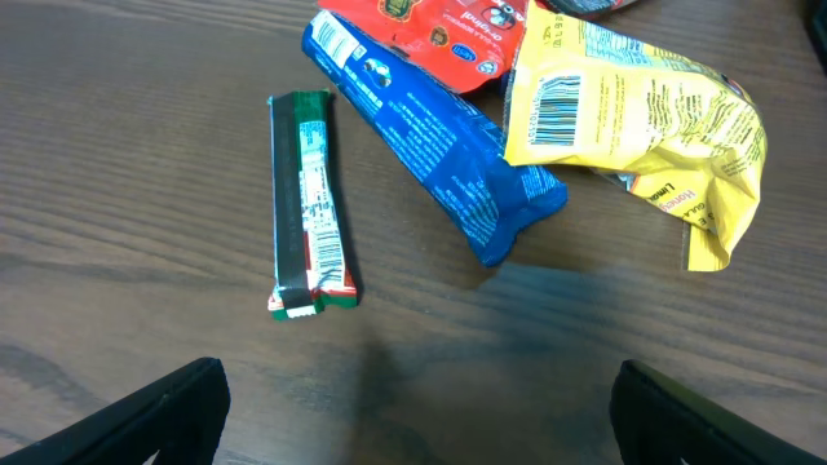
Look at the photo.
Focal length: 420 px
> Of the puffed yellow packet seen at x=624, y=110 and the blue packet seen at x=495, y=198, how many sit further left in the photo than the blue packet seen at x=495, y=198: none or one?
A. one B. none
B
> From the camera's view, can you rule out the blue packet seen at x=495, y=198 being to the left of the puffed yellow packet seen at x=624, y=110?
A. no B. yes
A
